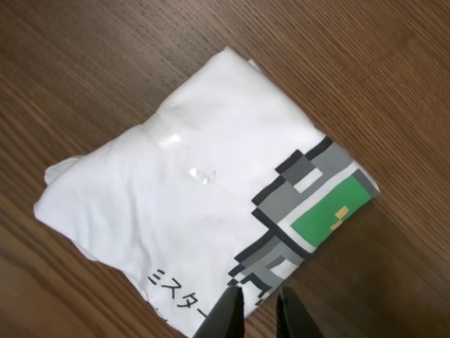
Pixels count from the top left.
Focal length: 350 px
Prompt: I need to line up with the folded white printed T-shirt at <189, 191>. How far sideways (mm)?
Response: left: 47

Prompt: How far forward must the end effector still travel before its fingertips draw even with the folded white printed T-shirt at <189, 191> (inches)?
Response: 4.8

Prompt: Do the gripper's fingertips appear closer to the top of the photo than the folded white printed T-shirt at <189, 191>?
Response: no

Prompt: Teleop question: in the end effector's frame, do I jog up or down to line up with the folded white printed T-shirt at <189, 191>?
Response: down

